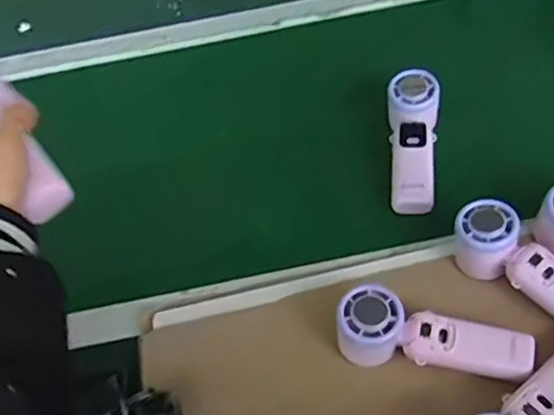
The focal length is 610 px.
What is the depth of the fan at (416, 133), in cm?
65.3
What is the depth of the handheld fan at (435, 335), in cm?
52.2
